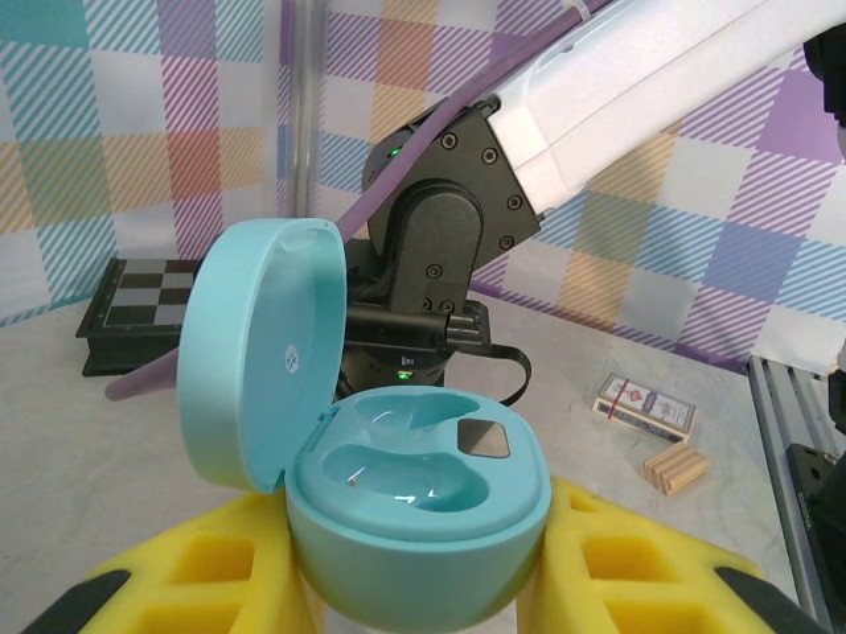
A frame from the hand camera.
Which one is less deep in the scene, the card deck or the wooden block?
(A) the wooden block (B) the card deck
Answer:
(A) the wooden block
